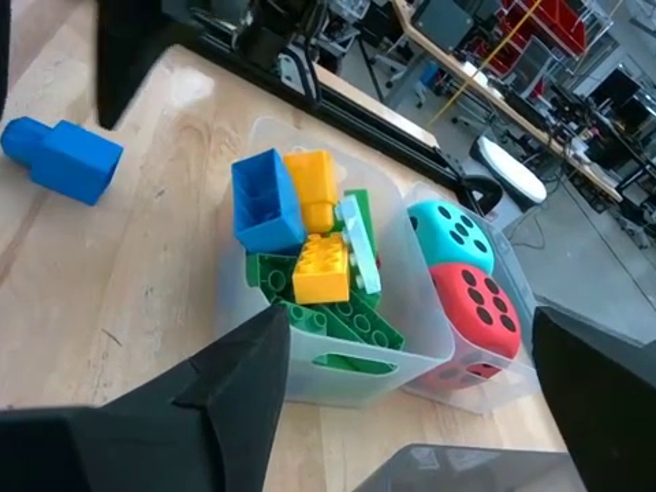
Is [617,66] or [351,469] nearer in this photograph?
[351,469]

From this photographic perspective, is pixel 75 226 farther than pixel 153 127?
No

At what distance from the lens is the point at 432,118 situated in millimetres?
3825

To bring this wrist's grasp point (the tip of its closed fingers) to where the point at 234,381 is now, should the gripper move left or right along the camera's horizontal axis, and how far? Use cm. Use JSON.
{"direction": "left", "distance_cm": 3.6}

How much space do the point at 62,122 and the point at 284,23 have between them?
314mm

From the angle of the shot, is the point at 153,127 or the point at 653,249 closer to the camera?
the point at 153,127

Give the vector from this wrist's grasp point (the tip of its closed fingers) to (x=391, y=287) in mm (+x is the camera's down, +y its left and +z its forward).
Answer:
(14, -29, 240)

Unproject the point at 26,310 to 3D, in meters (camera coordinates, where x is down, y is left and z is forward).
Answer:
(0.033, 0.151, 0.237)

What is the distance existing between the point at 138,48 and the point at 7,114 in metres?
0.12

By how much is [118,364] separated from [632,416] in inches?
9.47

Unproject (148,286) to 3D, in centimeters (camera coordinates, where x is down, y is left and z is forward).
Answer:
(2.5, 11.0, 28.4)

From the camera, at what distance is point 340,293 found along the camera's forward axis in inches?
10.36

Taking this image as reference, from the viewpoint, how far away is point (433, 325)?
0.969 feet

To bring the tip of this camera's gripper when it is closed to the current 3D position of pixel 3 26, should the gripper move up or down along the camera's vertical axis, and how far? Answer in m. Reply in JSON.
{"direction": "up", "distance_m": 0.110}

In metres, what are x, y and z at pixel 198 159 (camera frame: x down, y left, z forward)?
(-0.075, 0.110, 0.392)

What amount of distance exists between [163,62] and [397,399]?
1.290 ft

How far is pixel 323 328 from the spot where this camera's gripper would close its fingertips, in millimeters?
152

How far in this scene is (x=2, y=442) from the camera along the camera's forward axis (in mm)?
38

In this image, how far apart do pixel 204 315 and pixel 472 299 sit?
19.3 centimetres

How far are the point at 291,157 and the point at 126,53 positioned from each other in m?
0.12

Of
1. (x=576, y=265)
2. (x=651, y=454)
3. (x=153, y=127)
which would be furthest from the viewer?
(x=576, y=265)

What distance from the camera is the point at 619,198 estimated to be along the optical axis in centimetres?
248.6

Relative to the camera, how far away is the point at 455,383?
13.22 inches

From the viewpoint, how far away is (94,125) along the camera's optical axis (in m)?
0.35

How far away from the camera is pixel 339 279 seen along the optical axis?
0.26 metres

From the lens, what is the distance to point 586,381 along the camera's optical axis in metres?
0.08

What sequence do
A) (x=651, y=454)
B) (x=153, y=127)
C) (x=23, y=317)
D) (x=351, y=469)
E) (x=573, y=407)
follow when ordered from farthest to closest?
(x=153, y=127) → (x=351, y=469) → (x=23, y=317) → (x=573, y=407) → (x=651, y=454)
